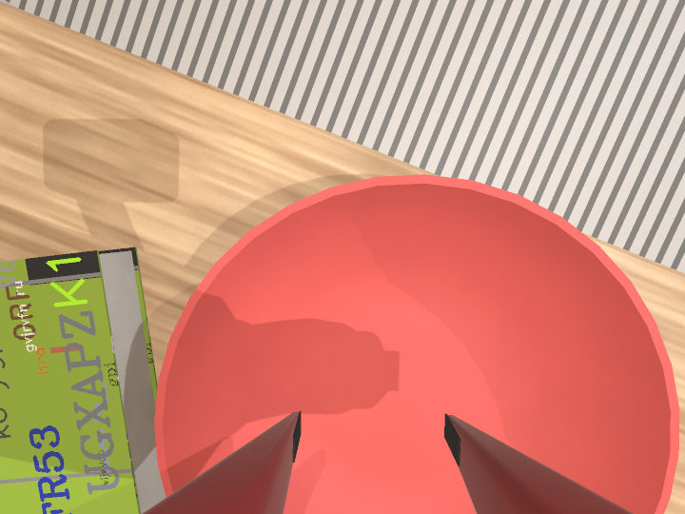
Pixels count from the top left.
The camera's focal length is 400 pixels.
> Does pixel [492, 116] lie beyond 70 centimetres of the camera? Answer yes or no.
Yes
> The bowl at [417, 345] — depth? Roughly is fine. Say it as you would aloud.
Seventeen centimetres
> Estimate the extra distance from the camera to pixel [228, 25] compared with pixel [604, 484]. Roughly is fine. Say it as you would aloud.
Ninety-one centimetres
